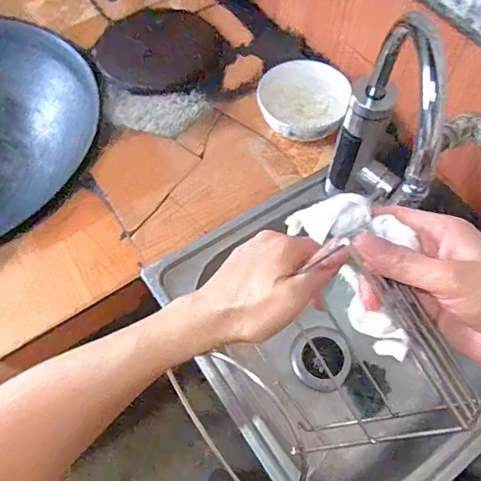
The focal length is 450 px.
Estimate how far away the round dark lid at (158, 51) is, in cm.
86.4
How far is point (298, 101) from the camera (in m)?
0.740
